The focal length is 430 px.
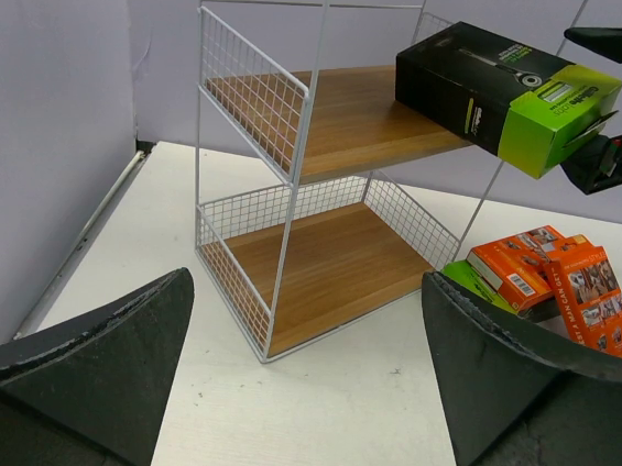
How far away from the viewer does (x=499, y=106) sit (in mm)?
363

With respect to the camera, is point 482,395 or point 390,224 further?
point 390,224

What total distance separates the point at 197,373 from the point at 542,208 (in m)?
0.717

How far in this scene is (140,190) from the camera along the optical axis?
2.192 feet

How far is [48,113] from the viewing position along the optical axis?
49.1 cm

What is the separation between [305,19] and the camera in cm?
65.3

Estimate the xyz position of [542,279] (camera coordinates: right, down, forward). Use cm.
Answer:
(29.9, 6.0, 54.7)

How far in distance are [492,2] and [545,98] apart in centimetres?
34.3

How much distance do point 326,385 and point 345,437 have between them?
0.059 m

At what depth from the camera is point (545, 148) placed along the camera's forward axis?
344 millimetres

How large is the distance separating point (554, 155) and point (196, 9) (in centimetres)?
54.6

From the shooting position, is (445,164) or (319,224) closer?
(319,224)

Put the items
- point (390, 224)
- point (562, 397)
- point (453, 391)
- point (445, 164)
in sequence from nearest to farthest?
point (562, 397), point (453, 391), point (390, 224), point (445, 164)

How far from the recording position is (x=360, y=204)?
28.36 inches

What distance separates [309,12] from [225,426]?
575 mm

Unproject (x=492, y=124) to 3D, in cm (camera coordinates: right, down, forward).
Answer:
(16.2, -9.6, 37.8)

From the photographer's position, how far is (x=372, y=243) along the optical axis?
65.0cm

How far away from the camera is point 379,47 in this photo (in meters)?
0.672

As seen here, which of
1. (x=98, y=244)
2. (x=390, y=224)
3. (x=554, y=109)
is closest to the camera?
(x=554, y=109)

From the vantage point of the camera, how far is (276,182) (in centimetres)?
74.3

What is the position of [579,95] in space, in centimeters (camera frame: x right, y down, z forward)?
(22.6, -11.6, 35.2)

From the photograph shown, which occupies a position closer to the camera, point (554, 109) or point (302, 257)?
point (554, 109)

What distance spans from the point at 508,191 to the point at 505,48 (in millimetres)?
463
